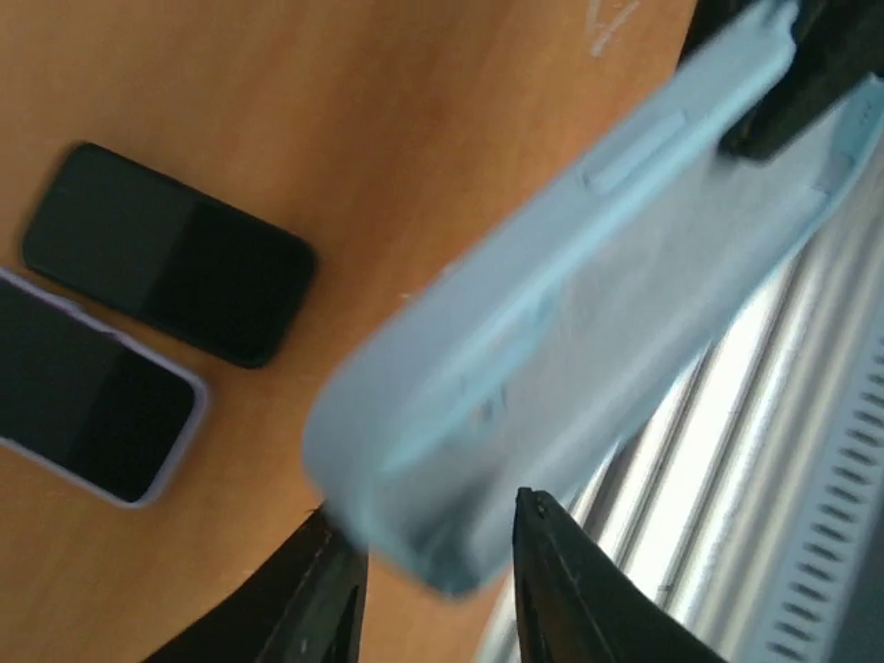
If this image were projected onto a see-through screen, is the lilac case seen at (69,307) on the left or right for viewers on the projector's side? -> left
Which vertical edge of the picture, right or left, is furthest from the dark phone case seen at (47,238)? -> right
